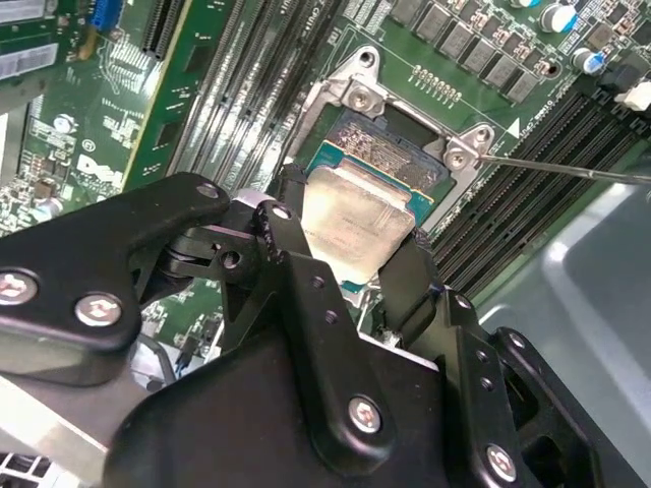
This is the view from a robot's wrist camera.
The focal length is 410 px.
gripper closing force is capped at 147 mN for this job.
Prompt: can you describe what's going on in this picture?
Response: a black gripper is reaching over a green computer motherboard, with a cpu between its fingers near an open socket. long memory slots run along both sides of the socket, and there's a smooth grey metal surface off to the right.

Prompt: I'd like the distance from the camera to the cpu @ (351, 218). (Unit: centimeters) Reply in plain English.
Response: In this image, the depth of the cpu @ (351, 218) is roughly 14.3 centimetres.

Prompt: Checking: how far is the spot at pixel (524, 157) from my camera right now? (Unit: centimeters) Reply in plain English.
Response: Seen from the camera, the spot at pixel (524, 157) lies at a depth of 16.6 centimetres.

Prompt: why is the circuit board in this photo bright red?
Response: it's not red, the circuit board is green.

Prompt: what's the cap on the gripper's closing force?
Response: 147 mN

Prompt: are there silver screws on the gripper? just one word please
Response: yes

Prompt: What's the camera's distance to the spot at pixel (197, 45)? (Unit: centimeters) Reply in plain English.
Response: From where the picture was taken, the spot at pixel (197, 45) is about 12.8 centimetres away.

